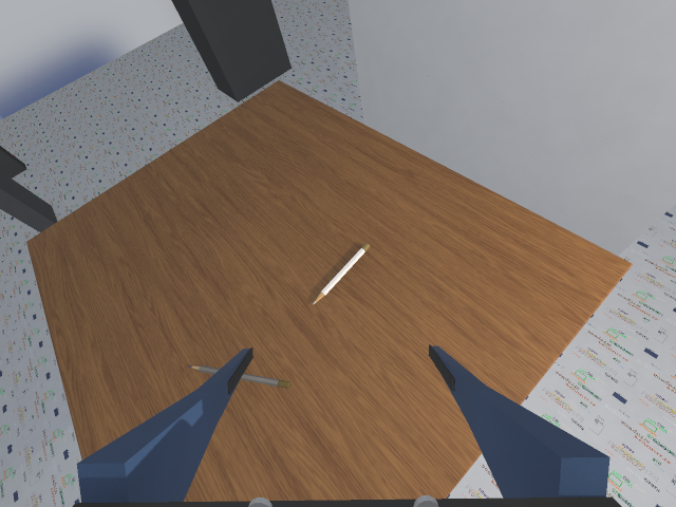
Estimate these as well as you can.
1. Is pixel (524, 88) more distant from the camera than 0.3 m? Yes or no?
Yes
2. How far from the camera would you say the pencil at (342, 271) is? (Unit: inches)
It's 16.8 in away.
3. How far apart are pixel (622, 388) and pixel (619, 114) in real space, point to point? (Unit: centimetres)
~102.3 cm
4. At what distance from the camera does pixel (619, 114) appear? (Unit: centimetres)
Looks like 49.9 cm.
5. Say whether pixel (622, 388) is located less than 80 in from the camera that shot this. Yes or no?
Yes
